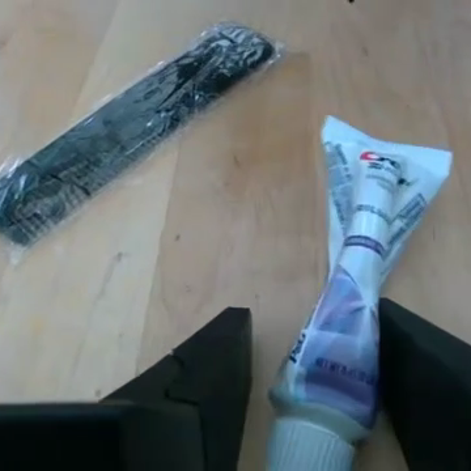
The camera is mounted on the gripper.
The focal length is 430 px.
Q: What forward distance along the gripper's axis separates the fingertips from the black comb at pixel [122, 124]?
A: 6.4cm
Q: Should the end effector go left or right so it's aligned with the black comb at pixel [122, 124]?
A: left
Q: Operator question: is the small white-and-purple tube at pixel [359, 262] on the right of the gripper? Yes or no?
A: yes
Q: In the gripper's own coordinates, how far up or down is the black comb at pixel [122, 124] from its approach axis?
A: up by 4.2cm
